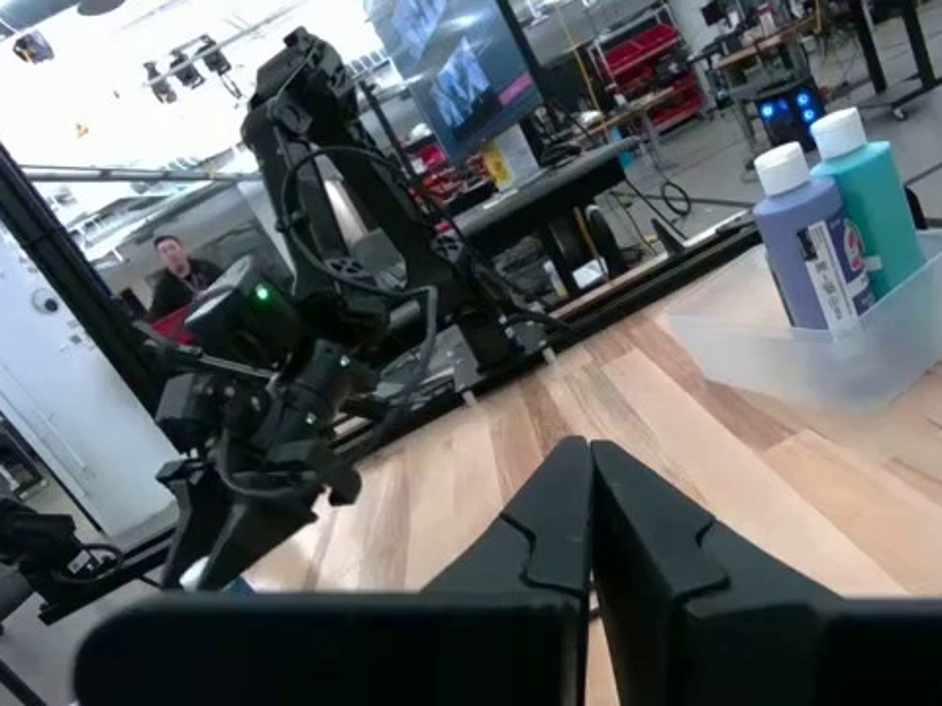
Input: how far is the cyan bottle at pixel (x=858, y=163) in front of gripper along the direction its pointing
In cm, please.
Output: 29.8 centimetres.
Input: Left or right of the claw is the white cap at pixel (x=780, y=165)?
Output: Right.
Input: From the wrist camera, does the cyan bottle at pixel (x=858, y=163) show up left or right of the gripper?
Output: Right.
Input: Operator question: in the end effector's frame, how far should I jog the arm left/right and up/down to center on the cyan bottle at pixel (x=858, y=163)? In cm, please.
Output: 18.6 centimetres to the right, 3.1 centimetres up.
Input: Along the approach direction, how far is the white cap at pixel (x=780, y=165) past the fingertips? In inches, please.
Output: 11.4 inches.
